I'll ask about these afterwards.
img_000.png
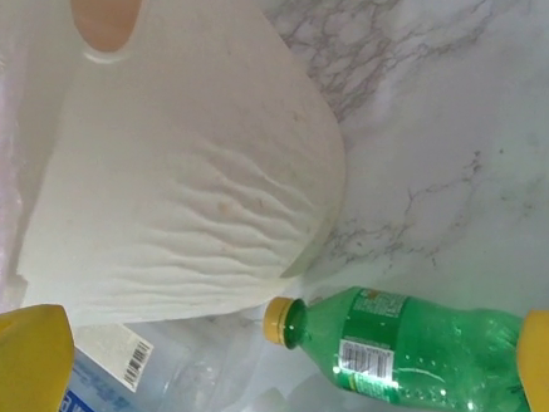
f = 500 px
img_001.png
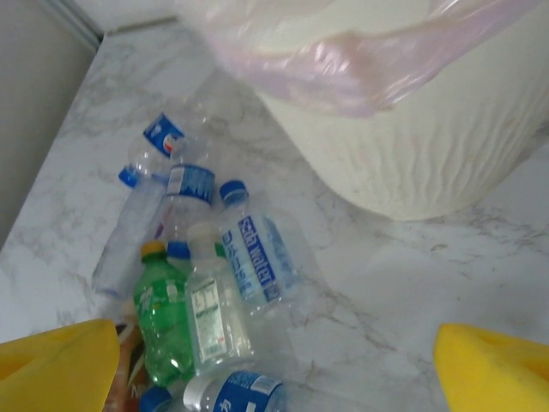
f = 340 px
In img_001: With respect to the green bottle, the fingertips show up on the right side of the frame.
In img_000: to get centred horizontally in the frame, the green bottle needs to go left.
